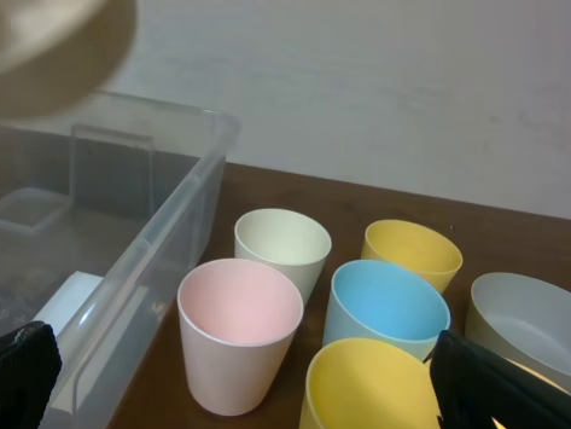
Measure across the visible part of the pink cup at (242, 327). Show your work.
Physical size ≈ 10.0 cm
Edges: (235, 259), (252, 409)
Apparent size = sqrt((252 - 235)^2 + (409 - 259)^2) = 151 px
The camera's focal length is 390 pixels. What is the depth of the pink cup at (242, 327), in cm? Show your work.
Depth = focal length * physical size / apparent size = 390 * 10.0 / 151 = 25.8 cm
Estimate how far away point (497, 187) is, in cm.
58.7
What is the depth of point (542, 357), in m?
0.343
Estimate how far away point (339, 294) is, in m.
0.288
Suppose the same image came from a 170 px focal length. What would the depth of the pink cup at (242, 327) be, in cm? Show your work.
Depth = focal length * physical size / apparent size = 170 * 10.0 / 151 = 11.3 cm
